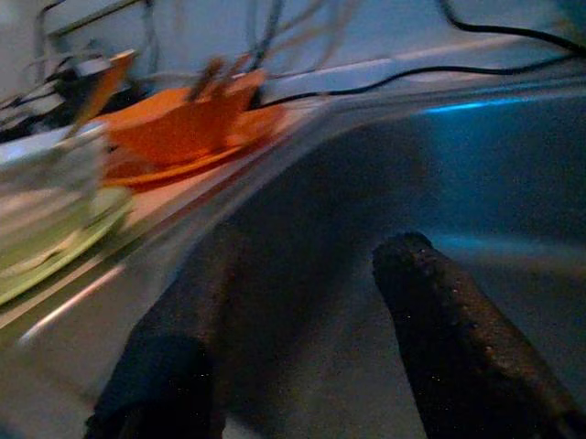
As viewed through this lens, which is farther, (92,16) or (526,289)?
(92,16)

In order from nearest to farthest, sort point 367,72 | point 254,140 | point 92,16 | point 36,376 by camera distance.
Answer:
point 36,376, point 254,140, point 367,72, point 92,16

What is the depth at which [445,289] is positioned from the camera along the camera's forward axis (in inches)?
2.90

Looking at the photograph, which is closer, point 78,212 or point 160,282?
point 160,282

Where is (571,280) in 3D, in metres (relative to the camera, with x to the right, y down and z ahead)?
(0.251, 0.059, 0.327)

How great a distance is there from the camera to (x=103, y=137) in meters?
0.222

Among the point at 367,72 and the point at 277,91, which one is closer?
the point at 367,72

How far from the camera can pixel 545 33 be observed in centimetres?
34.1

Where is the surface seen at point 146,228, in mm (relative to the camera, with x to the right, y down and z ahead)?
(-100, 9, 248)

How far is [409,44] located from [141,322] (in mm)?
450

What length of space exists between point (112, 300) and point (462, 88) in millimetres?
359

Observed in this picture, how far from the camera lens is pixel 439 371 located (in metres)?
0.067

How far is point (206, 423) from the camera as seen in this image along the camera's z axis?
0.207 feet

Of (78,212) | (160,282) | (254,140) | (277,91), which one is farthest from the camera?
(277,91)

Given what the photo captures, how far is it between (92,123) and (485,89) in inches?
13.15

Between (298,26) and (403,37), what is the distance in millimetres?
138

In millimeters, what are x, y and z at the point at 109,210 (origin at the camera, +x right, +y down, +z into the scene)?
(-122, -3, 242)

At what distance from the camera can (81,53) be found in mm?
690

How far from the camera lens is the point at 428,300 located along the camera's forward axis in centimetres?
7.5

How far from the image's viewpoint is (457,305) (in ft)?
0.226

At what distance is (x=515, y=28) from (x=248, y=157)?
289mm

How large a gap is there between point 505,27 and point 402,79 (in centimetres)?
11.3

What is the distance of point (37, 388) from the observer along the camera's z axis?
0.132 metres
